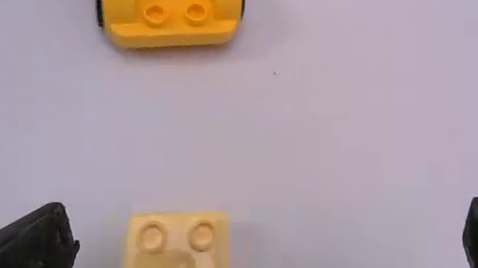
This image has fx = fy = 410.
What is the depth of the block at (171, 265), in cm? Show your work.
Real size ≈ 3.2 cm
Opposite edges: (125, 265), (228, 265)
Size in the image = 228 − 125 = 103 px
Depth = focal length × real size / size in the image = 410 × 3.2 / 103 = 12.7 cm
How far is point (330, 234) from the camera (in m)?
0.162
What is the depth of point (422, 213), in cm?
17.6
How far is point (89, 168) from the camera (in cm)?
15.1
